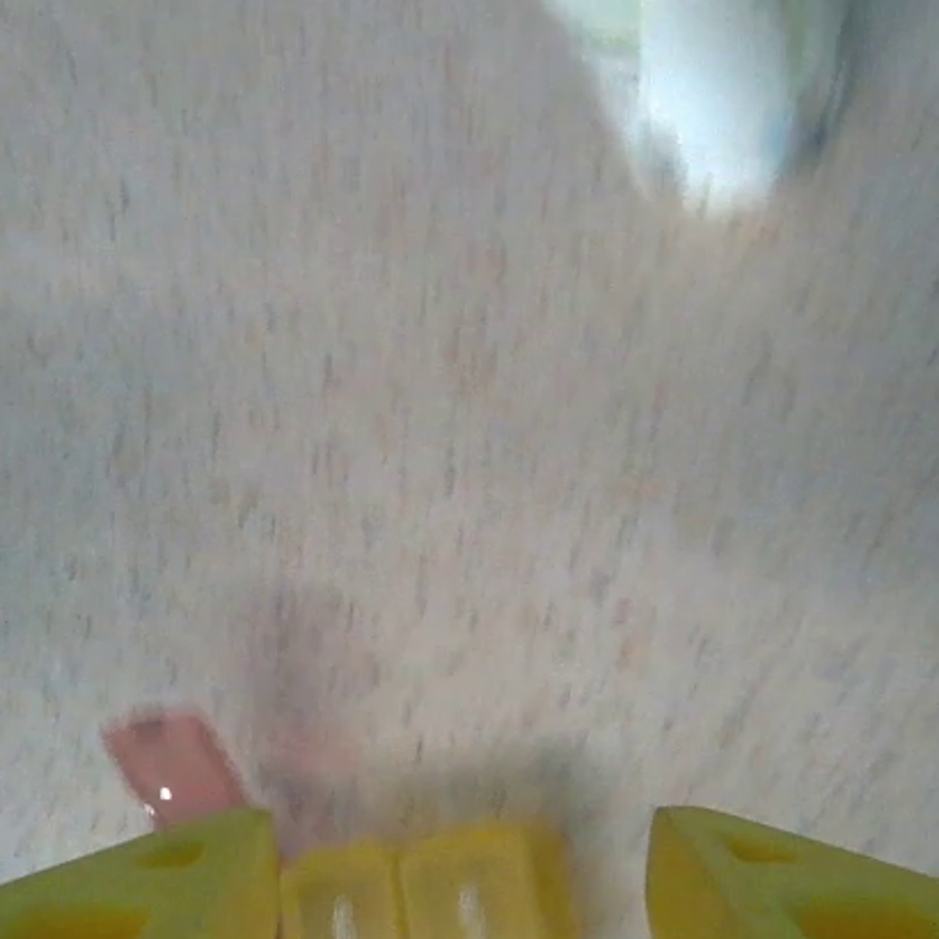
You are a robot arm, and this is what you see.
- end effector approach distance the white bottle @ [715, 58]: 11.2 cm
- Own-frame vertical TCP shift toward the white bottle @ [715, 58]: up
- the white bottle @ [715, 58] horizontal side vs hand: right
